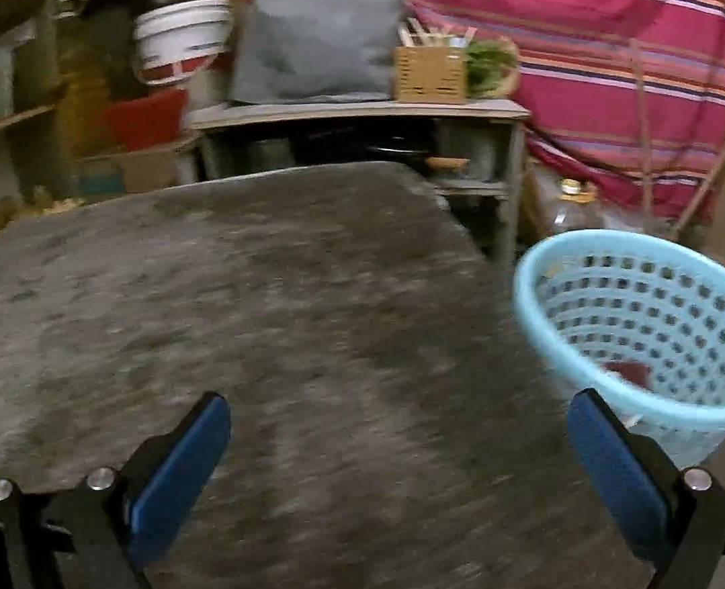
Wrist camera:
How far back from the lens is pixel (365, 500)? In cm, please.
roughly 17.3 centimeters
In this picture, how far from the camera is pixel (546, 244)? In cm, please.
roughly 33.7 centimeters
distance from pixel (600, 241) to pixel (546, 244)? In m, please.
roughly 0.074 meters
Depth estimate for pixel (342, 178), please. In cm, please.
roughly 53.5 centimeters
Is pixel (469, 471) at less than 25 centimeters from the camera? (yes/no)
yes
